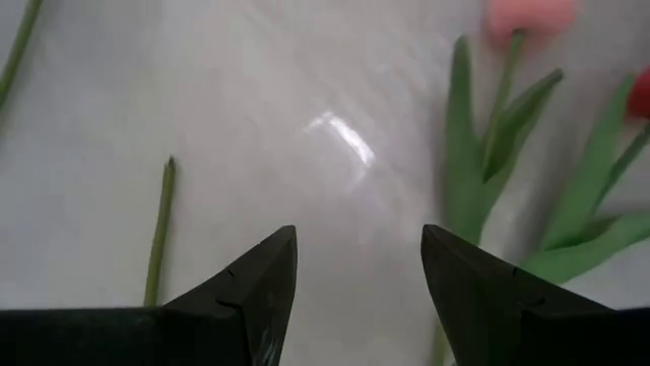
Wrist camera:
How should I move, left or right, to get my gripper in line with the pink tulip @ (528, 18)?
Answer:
Right
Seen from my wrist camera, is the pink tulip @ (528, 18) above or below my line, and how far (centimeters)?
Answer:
Up by 7 cm
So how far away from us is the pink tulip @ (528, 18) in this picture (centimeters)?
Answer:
14 cm
